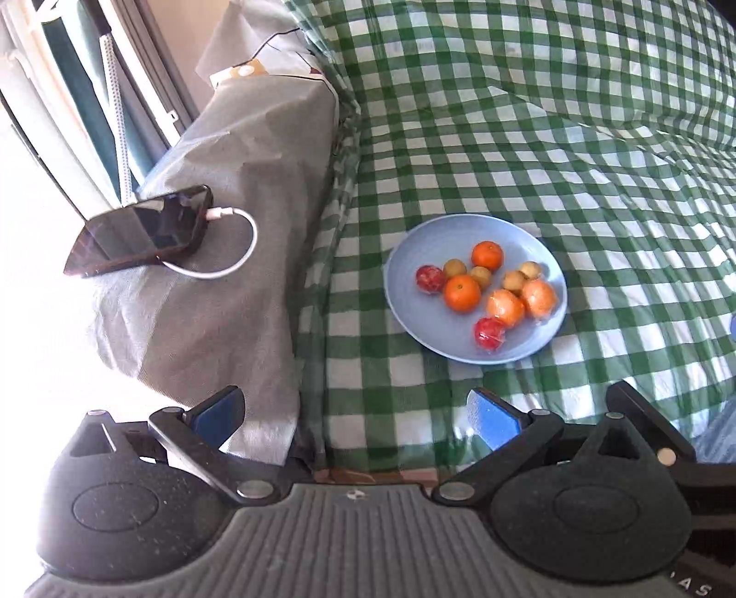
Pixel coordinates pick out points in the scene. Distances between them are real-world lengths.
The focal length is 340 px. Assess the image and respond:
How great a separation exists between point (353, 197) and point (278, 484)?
0.450 meters

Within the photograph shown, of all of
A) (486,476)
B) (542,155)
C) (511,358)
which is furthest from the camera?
(542,155)

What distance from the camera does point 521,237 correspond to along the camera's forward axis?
362mm

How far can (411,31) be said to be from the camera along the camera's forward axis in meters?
0.471

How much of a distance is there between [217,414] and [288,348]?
0.553 ft

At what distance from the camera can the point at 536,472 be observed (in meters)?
0.060

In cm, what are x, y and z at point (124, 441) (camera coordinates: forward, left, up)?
(6.8, 6.0, -3.5)

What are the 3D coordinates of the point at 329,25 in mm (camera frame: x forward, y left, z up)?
(472, 54, 515)

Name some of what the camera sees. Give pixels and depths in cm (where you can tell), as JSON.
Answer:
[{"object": "dark phone", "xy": [138, 232], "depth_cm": 23.7}, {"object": "green-and-white checked cloth", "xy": [575, 138], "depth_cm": 46.5}, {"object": "white charging cable", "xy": [255, 234]}]

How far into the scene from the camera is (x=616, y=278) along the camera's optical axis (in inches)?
12.84

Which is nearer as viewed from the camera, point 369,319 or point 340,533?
point 340,533

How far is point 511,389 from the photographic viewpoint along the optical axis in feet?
0.931

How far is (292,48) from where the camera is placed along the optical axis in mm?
495

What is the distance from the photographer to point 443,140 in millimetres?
521

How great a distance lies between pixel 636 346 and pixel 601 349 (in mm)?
49

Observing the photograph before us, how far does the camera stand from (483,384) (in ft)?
0.954

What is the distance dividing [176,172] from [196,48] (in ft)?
2.381

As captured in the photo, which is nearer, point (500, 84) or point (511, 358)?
point (511, 358)
